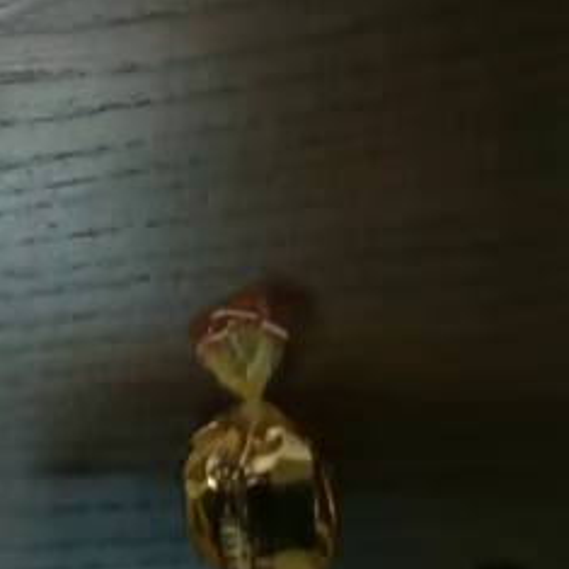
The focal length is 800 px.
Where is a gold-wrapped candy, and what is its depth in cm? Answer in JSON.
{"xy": [257, 475], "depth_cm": 10.2}
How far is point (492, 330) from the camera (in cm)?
10.9
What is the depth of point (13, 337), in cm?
11.2
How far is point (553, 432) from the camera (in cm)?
11.2
